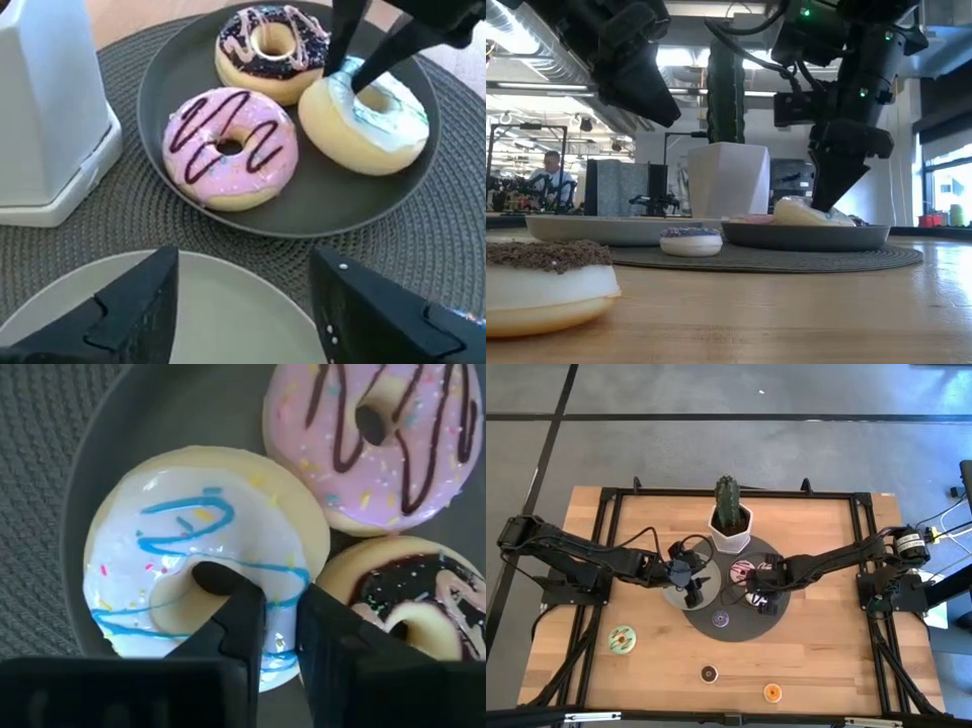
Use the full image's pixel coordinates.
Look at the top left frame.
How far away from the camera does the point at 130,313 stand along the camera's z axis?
68mm

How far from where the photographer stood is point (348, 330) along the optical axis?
0.084 m

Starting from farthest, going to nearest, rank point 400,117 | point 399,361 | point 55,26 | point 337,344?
point 400,117 > point 55,26 > point 337,344 > point 399,361

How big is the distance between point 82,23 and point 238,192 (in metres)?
0.122

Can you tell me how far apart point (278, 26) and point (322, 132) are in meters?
0.096

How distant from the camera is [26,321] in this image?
0.210 metres

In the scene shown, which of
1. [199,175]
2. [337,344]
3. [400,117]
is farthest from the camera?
[400,117]

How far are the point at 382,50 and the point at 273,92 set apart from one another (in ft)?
0.227

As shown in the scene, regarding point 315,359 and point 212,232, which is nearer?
point 315,359

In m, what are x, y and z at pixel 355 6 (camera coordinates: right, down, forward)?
(0.058, -0.092, 0.234)

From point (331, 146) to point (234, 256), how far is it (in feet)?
0.285

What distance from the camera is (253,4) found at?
333 mm

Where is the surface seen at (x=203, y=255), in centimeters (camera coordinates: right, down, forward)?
(-2.2, 3.9, 22.9)

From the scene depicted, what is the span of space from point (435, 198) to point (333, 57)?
0.109m

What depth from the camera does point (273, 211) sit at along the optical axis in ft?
0.877

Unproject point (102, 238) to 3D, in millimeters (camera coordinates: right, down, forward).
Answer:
(-86, 35, 253)

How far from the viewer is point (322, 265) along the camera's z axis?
0.095 metres

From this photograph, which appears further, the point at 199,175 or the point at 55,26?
the point at 199,175

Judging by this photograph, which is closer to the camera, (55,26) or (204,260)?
(55,26)

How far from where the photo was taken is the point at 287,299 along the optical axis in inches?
8.69

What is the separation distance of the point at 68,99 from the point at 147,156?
7.9 cm

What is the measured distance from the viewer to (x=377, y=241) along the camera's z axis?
0.263m

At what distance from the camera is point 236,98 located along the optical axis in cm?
27.0
